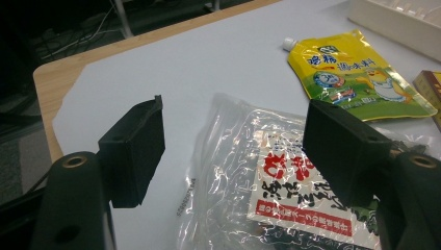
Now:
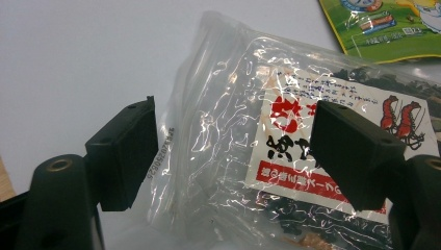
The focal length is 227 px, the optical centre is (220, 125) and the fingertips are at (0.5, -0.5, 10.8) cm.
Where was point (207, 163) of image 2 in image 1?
[219, 202]
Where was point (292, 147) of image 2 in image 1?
[280, 189]
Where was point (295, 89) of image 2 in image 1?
[281, 147]
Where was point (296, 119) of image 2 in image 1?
[283, 168]
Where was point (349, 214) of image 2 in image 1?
[324, 236]
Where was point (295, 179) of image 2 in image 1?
[283, 212]
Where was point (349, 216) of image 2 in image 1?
[325, 238]
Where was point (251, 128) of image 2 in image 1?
[250, 176]
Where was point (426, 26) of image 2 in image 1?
[379, 96]
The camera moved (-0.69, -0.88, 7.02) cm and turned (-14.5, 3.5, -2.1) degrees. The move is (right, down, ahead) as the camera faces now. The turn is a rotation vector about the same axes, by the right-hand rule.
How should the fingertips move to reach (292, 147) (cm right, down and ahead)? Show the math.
In image 1: (280, 189)
Lens distortion: small
With the camera's turn undone = (280, 189) rotated by (14.5, -3.5, 2.1) degrees = (262, 131)
Shift in x = 262 - 292 = -30 px
Pixels from centre = 262 - 220 = 42 px
Depth = (focal length × move right - pixels from centre × move ahead) / shift = (227 × (-0.69) - 42 × 7.02) / (-30) = (-156.63 - 294.84) / (-30) = -451.47 / (-30) = 15.0 cm
Right of the camera = (x - centre x) × depth / focal length = (292 - 220) × 15.0 / 227 = 4.8 cm
Down from the camera = (y - centre y) × depth / focal length = (147 - 125) × 15.0 / 227 = 1.5 cm
Offset = (right, down, depth) - fingertips = (4.8, 1.5, 15.0) - (0.5, -0.5, 10.8) = (4.3, 2.0, 4.2) cm
Between the fingers? no
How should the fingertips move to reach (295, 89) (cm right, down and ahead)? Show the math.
In image 1: (281, 147)
Lens distortion: small
With the camera's turn undone = (281, 147) rotated by (14.5, -3.5, 2.1) degrees = (267, 91)
Shift in x = 267 - 295 = -28 px
Pixels from centre = 267 - 220 = 47 px
Depth = (focal length × move right - pixels from centre × move ahead) / shift = (227 × (-0.69) - 47 × 7.02) / (-28) = (-156.63 - 329.94) / (-28) = -486.57 / (-28) = 17.4 cm
Right of the camera = (x - centre x) × depth / focal length = (295 - 220) × 17.4 / 227 = 5.7 cm
Down from the camera = (y - centre y) × depth / focal length = (89 - 125) × 17.4 / 227 = -2.8 cm
Offset = (right, down, depth) - fingertips = (5.7, -2.8, 17.4) - (0.5, -0.5, 10.8) = (5.2, -2.3, 6.6) cm
Between the fingers? no
